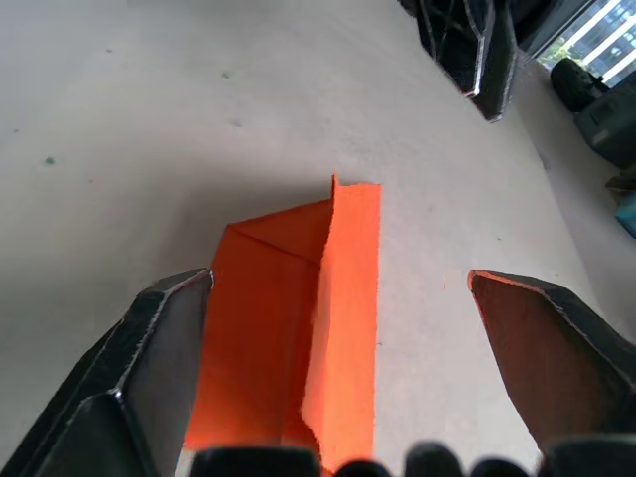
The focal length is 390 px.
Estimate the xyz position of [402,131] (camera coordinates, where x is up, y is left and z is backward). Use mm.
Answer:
(74, -60, -276)

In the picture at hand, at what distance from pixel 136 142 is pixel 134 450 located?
12.4cm

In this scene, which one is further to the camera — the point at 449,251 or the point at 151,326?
the point at 449,251

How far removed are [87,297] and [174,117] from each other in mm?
91

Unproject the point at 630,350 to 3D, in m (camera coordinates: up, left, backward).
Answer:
(-0.019, -0.051, -0.062)

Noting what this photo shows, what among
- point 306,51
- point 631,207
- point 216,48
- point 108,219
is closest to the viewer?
point 108,219

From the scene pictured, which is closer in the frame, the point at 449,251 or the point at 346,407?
the point at 346,407

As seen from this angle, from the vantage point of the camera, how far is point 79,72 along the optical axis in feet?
0.515

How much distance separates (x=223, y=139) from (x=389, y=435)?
141mm

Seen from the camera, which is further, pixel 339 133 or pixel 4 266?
pixel 339 133

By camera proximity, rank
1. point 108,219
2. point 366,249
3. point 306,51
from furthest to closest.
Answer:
point 306,51
point 366,249
point 108,219

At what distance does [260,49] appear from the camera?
0.779 feet

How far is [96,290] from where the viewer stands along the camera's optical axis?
11.5 centimetres

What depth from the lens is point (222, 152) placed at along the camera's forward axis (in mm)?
174

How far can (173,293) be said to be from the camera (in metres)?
0.077

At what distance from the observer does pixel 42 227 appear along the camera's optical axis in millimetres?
118

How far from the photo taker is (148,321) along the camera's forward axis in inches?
2.68

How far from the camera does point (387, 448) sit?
0.437ft

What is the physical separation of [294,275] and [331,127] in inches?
4.68

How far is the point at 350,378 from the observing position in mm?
140

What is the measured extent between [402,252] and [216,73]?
13.5 cm

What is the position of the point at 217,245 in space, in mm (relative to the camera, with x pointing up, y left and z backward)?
(-4, 38, -145)

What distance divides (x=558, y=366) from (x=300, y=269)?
0.301 feet
